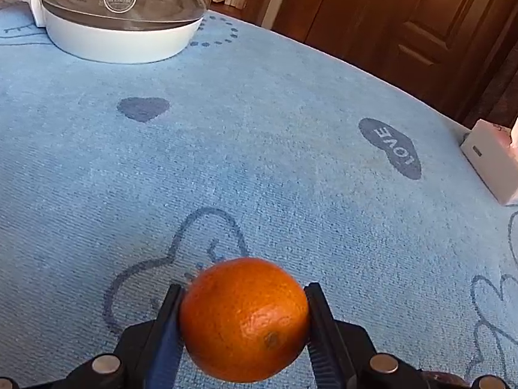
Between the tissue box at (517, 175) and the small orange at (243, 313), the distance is 35.3 cm.
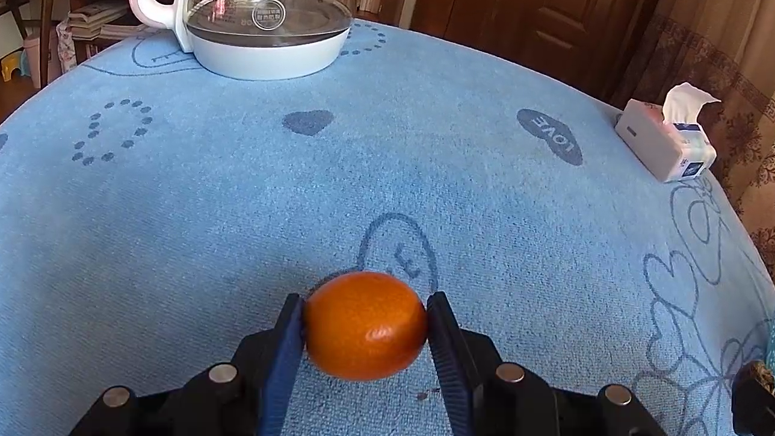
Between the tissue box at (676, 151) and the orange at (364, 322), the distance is 37.0 cm.
